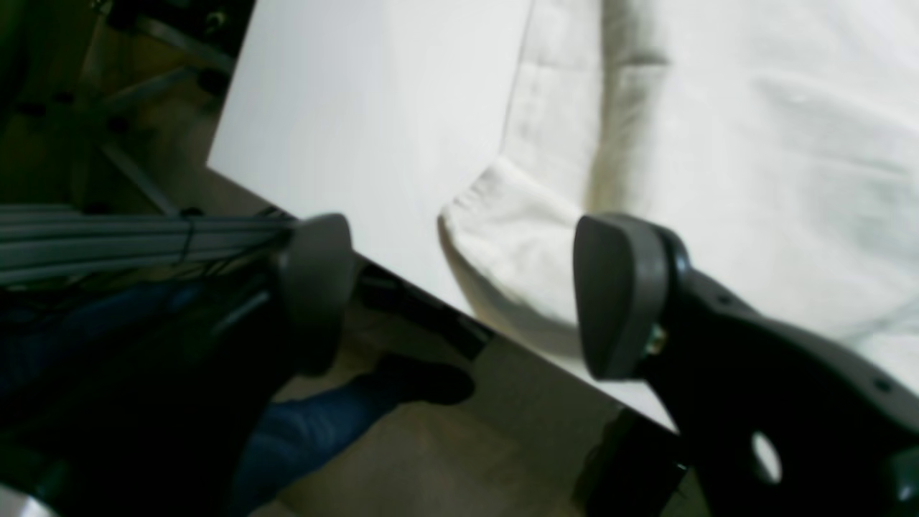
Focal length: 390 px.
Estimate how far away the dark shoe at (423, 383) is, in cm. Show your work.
Actual span ~ 9.5 cm
Edge pixels: (420, 399), (428, 362)
Span in pixels = sqrt((428 - 420)**2 + (399 - 362)**2) = 38 px
Depth = focal length * actual span / span in pixels = 390 * 9.5 / 38 = 97.5 cm
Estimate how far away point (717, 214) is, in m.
0.174
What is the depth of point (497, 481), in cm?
102.8
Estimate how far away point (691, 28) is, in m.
0.172
